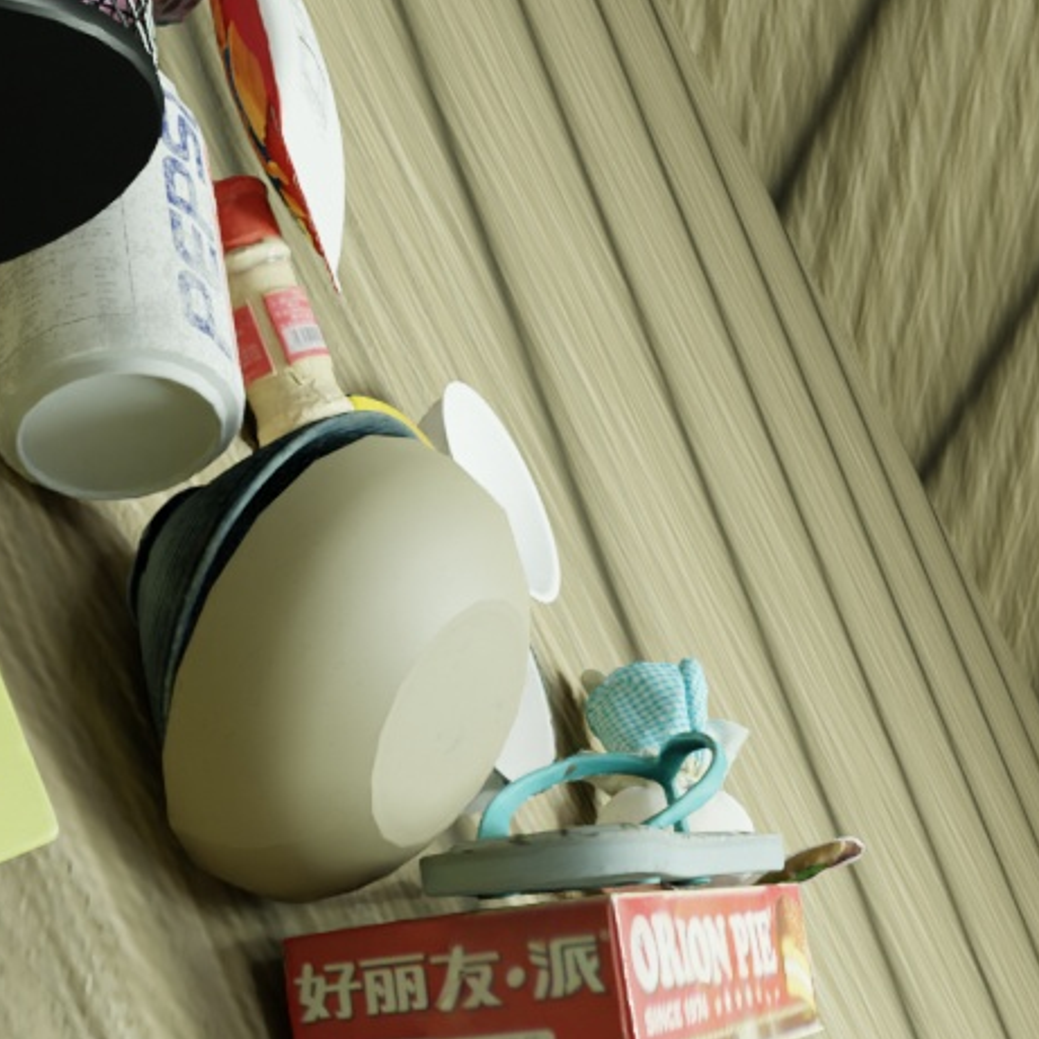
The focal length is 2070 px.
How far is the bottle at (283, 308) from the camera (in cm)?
82.5
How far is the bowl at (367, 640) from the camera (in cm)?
64.0
